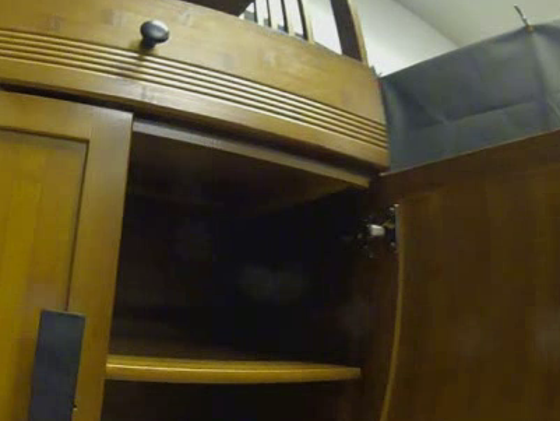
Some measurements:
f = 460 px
Give the depth of point (348,407) relative to the camera.
A. 45.1 centimeters
B. 28.3 centimeters
Answer: A
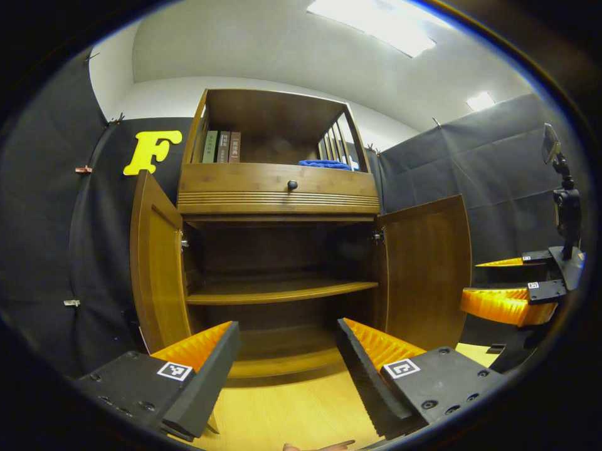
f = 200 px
Give the depth of point (335,252) relative to the camera.
A. 179.0 centimeters
B. 82.8 centimeters
C. 38.3 centimeters
Answer: B
